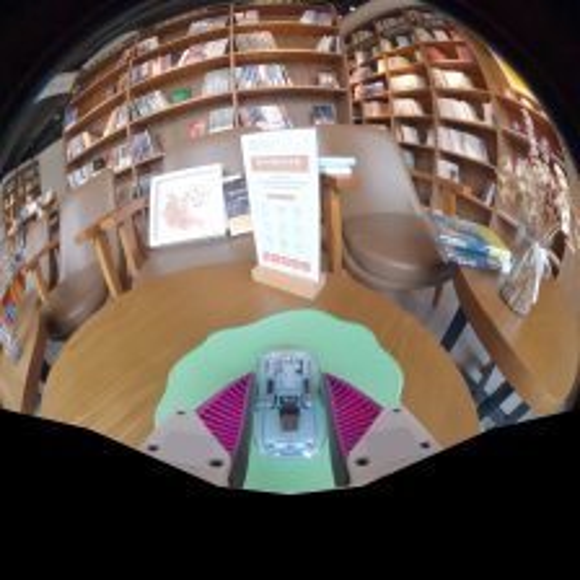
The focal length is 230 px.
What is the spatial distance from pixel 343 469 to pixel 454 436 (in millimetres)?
172

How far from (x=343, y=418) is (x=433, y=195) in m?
2.452

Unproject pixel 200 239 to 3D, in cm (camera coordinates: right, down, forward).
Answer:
(-31.6, -17.5, 74.4)

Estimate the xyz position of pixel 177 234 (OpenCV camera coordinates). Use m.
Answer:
(-0.409, -0.199, 0.734)

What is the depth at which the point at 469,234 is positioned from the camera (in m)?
0.380

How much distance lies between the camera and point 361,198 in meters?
0.862

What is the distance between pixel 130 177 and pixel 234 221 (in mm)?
1660

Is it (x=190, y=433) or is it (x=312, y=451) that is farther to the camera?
(x=312, y=451)

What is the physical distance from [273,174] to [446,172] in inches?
89.81

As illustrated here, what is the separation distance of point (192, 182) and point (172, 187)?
0.086 m

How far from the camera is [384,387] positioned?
0.197 meters

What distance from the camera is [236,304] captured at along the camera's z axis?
315 millimetres

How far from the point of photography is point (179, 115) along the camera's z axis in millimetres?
1313

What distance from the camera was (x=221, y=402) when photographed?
11.0cm

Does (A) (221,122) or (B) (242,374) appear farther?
(A) (221,122)

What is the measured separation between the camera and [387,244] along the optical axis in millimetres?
649

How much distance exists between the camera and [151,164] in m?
1.523

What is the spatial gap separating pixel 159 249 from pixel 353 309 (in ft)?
2.391

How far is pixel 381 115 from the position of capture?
2.274m

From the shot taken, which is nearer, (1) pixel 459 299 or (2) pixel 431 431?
(2) pixel 431 431

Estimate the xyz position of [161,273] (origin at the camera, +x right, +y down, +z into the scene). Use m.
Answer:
(-0.377, -0.047, 0.590)

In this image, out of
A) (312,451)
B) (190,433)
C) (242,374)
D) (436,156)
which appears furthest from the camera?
(436,156)

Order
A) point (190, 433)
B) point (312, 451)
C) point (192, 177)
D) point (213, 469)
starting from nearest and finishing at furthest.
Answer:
point (213, 469) → point (190, 433) → point (312, 451) → point (192, 177)
